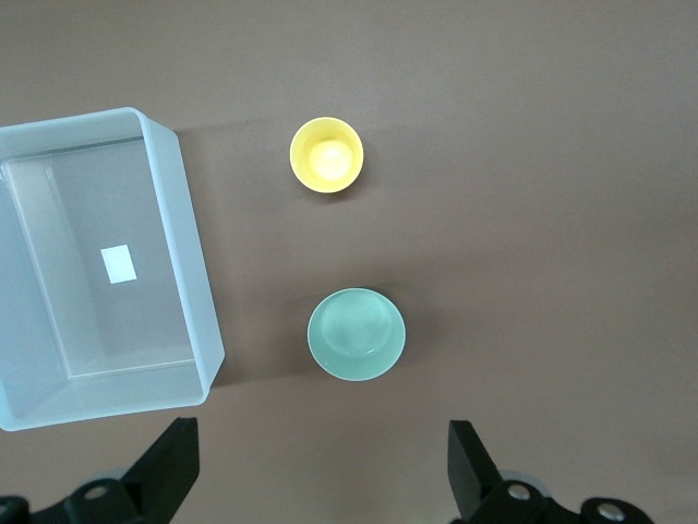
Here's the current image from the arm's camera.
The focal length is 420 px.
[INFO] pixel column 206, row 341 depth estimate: 50.0 cm
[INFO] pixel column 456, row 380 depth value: 57.5 cm
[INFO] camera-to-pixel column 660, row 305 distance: 55.4 cm
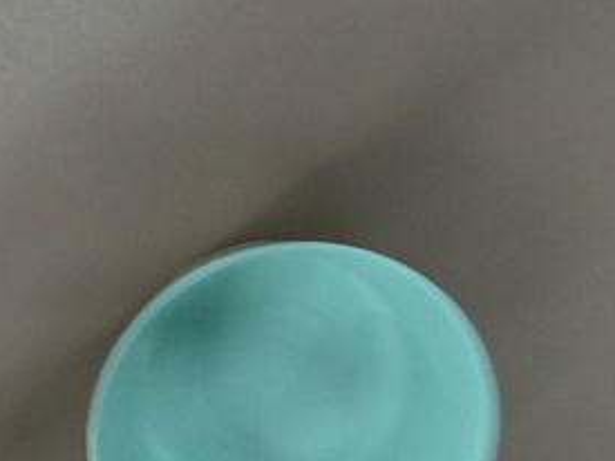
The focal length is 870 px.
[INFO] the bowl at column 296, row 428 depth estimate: 30.3 cm
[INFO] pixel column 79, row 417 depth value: 28.2 cm
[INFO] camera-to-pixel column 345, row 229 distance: 28.8 cm
